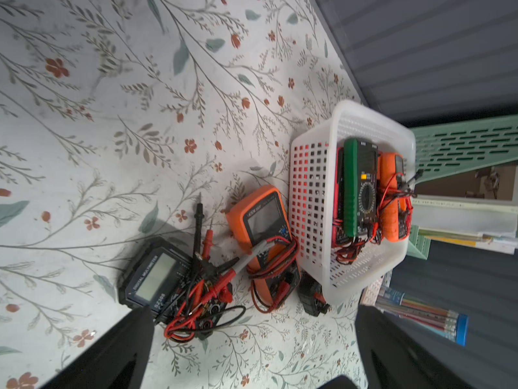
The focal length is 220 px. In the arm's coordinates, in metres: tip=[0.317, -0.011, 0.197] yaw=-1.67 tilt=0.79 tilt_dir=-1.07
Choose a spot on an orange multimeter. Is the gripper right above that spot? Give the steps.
Orange multimeter: at (264, 218)
Spot straight below the gripper: (148, 241)
Error right in the picture: about 0.142 m
Error up in the picture: about 0.010 m
Picture right, in the arm's axes = (cos(yaw), sin(yaw)) = (cos(-1.67), sin(-1.67)) = (-0.099, -0.995)
Picture up, in the arm's axes = (-sin(yaw), cos(yaw)) = (0.995, -0.099)
Move = error right * picture right + error up * picture up = 0.142 * (-0.099, -0.995) + 0.010 * (0.995, -0.099) = (-0.004, -0.142) m
New position = tip + move = (0.317, -0.011) + (-0.004, -0.142) = (0.313, -0.153) m
Distance to move = sqrt((-0.004)^2 + (-0.142)^2) = 0.142 m
Lined up (within 0.02 m)? 0.142 >= 0.02, so no
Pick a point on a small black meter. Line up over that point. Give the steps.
Small black meter: at (155, 273)
Spot straight below the gripper: (148, 241)
Error right in the picture: about 0.005 m
Error up in the picture: about -0.030 m
Picture right, in the arm's axes = (cos(yaw), sin(yaw)) = (cos(-1.67), sin(-1.67)) = (-0.099, -0.995)
Picture up, in the arm's axes = (-sin(yaw), cos(yaw)) = (0.995, -0.099)
Move = error right * picture right + error up * picture up = 0.005 * (-0.099, -0.995) + (-0.030) * (0.995, -0.099) = (-0.030, -0.002) m
New position = tip + move = (0.317, -0.011) + (-0.030, -0.002) = (0.287, -0.013) m
Distance to move = sqrt((-0.030)^2 + (-0.002)^2) = 0.030 m
Lined up already (within 0.02 m)? 0.030 >= 0.02, so no
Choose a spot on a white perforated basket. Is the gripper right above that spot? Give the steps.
White perforated basket: at (375, 113)
Spot straight below the gripper: (148, 241)
Error right in the picture: about 0.305 m
Error up in the picture: about 0.153 m
Picture right, in the arm's axes = (cos(yaw), sin(yaw)) = (cos(-1.67), sin(-1.67)) = (-0.099, -0.995)
Picture up, in the arm's axes = (-sin(yaw), cos(yaw)) = (0.995, -0.099)
Move = error right * picture right + error up * picture up = 0.305 * (-0.099, -0.995) + 0.153 * (0.995, -0.099) = (0.122, -0.319) m
New position = tip + move = (0.317, -0.011) + (0.122, -0.319) = (0.439, -0.330) m
Distance to move = sqrt(0.122^2 + (-0.319)^2) = 0.342 m
Lined up (within 0.02 m)? 0.342 >= 0.02, so no
